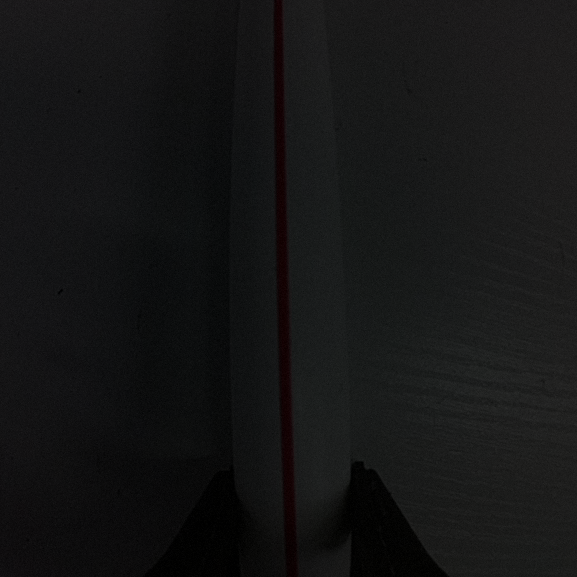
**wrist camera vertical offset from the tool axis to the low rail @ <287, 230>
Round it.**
Up 2 in

